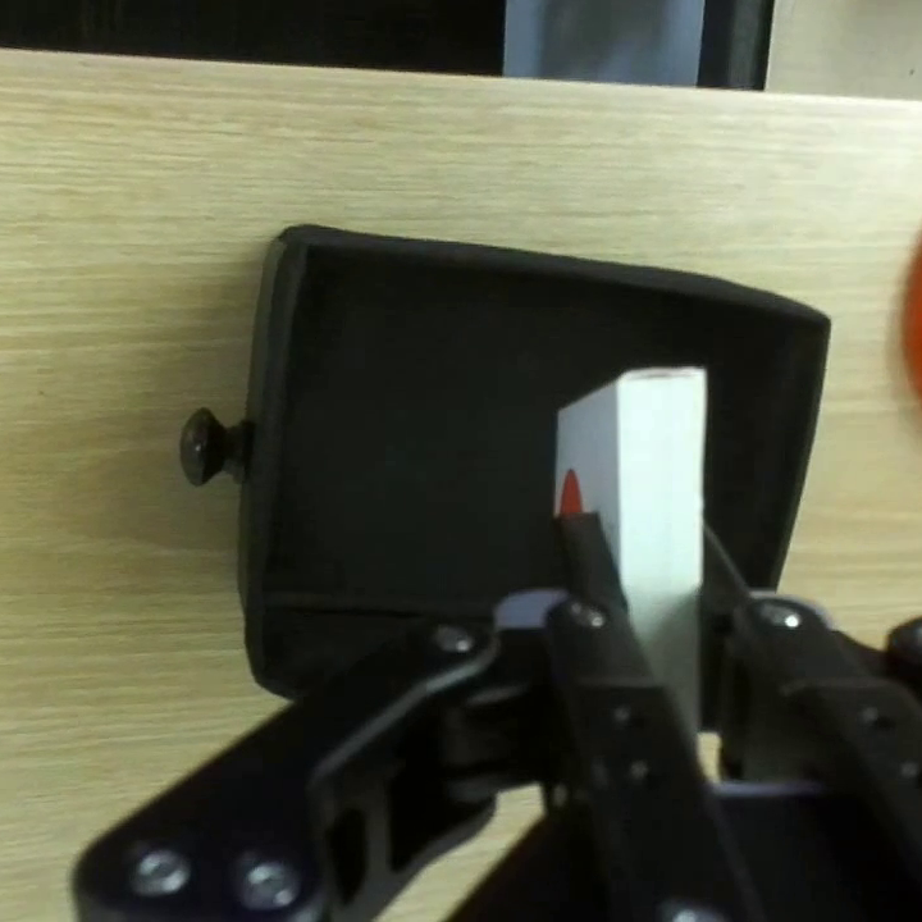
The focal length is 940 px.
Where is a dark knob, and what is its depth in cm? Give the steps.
Location: (214, 443)
Endpoints: (208, 481), (217, 419)
Size in the image = sqrt((217 - 208)^2 + (481 - 419)^2) = 63 px
True size ≈ 1.9 cm
Depth = focal length * true size / size in the image = 940 * 1.9 / 63 = 28.3 cm
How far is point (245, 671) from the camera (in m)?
0.350
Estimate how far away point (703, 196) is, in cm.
33.9
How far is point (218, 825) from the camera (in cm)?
8.8
